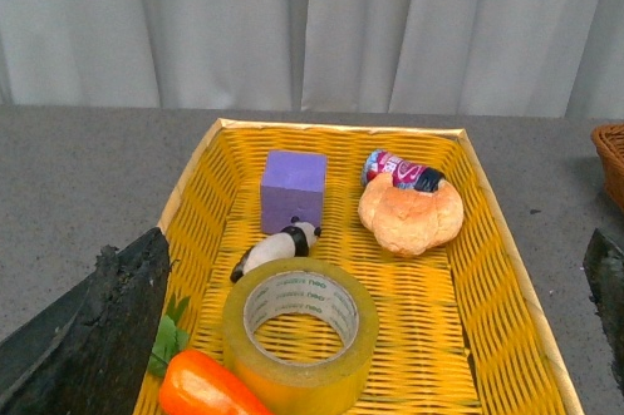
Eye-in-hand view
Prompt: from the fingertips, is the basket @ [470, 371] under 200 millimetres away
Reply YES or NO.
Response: NO.

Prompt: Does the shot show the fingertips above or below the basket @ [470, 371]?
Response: Above.

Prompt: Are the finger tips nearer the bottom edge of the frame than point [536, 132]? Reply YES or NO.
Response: YES.

